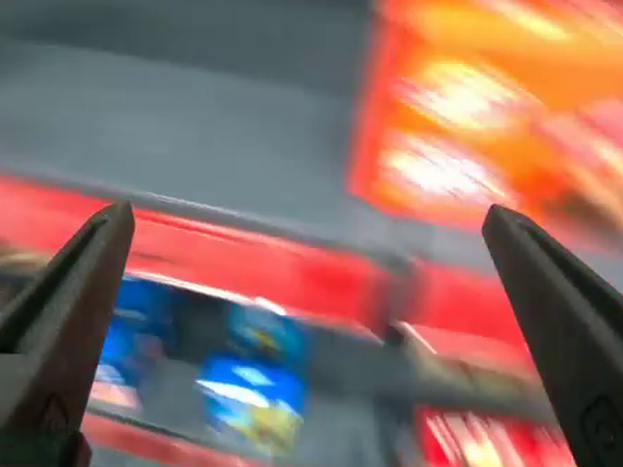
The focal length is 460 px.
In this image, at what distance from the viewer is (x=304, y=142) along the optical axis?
295 millimetres

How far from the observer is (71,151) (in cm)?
26.7

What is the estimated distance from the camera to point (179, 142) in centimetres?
28.3

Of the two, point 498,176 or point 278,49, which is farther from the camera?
point 278,49

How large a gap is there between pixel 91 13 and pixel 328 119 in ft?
0.82

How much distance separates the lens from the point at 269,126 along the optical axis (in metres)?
0.30

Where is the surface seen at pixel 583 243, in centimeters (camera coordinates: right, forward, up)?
(14.2, 24.9, -0.5)

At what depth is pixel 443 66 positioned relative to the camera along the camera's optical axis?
0.20 meters

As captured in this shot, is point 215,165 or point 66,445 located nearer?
point 66,445

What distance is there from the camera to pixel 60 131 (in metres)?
0.28

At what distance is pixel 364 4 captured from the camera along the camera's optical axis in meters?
0.43

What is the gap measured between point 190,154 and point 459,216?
0.16 metres

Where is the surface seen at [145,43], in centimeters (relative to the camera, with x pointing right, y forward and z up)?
(-13.6, 36.1, 15.5)

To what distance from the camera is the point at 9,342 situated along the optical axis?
0.244 ft

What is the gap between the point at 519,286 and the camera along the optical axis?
0.11 m

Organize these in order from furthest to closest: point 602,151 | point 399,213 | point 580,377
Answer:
point 399,213, point 602,151, point 580,377

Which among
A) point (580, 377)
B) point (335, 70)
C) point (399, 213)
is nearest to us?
point (580, 377)

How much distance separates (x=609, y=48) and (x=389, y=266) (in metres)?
0.13

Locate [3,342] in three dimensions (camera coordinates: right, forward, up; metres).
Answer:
(-0.052, 0.074, -0.019)

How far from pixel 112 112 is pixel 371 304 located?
21.2 cm

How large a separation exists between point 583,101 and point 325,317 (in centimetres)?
15.5

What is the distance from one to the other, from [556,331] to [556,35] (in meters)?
0.14

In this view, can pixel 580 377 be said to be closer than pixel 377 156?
Yes
